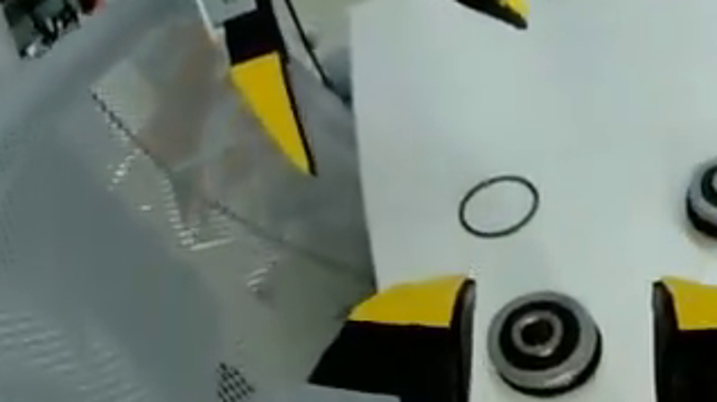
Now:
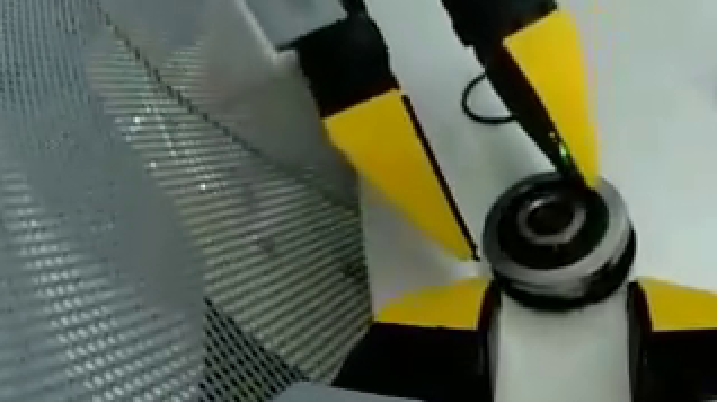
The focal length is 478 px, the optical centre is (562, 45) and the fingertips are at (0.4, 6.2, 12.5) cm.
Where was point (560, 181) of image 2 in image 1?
[543, 302]
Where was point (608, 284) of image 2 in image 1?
[584, 375]
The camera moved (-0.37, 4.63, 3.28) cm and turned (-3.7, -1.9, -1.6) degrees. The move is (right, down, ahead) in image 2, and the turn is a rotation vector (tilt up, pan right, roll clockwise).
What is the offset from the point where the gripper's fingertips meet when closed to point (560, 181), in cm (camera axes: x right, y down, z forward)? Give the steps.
Same point in image 1: (543, 302)
Lens distortion: too large to triangulate
Depth ≈ 13.6 cm
Right of the camera = (x - centre x) × depth / focal length = (560 - 562) × 13.6 / 478 = -0.1 cm
Down from the camera = (y - centre y) × depth / focal length = (181 - 45) × 13.6 / 478 = 3.9 cm
From the fingertips = (right, down, depth) - fingertips = (-0.1, 3.9, 13.6) - (0.4, 6.2, 12.5) = (-0.5, -2.3, 1.1) cm
Would the fingertips close on that exact spot? no
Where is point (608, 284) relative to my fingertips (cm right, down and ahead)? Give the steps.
Same point in image 1: (584, 375)
Lens distortion: too large to triangulate
Depth ≈ 11.6 cm
Right of the camera ≈ 1.2 cm
Down from the camera ≈ 6.4 cm
From the fingertips = (right, down, depth) - fingertips = (1.2, 6.4, 11.6) - (0.4, 6.2, 12.5) = (0.8, 0.2, -0.9) cm
Would the fingertips close on that exact spot? yes
